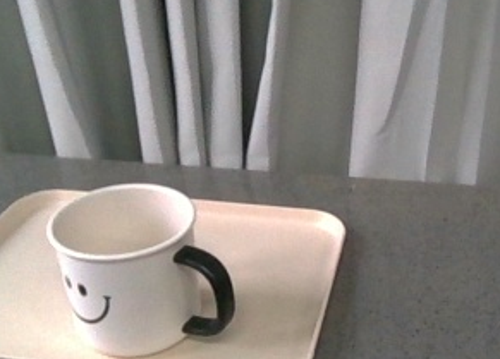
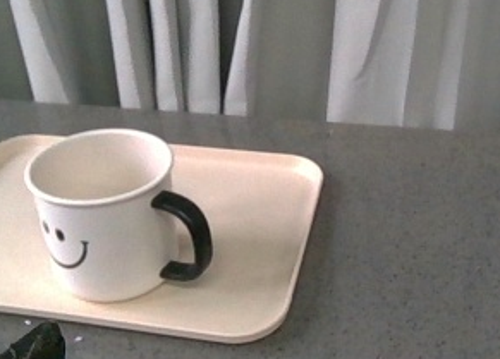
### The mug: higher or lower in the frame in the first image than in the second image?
lower

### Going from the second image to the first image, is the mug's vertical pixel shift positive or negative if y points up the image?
negative

